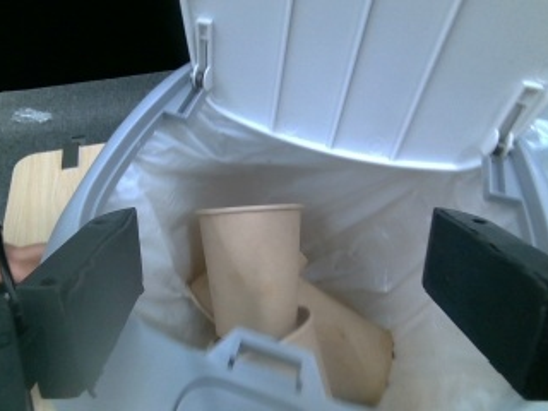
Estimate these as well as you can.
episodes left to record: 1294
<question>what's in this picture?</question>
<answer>A lined bin with its lid raised and several tan paper cups inside, seen between two dark gripper jaws.</answer>
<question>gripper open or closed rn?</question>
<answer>It's open, with a wide gap between the jaws.</answer>
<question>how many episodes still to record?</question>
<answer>1294 episodes</answer>
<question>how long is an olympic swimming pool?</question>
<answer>50 metres</answer>
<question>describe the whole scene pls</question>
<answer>The camera looks down into a bin lined with a translucent white bag, with tan paper cups lying inside and one standing upright. The bin's white lid is raised on hinges, and a dark gripper jaw shows on each side. At the left there's a grey surface with a light wooden piece and part of what looks like a hand.</answer>
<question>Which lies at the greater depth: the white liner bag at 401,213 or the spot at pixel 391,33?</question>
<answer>the white liner bag at 401,213</answer>
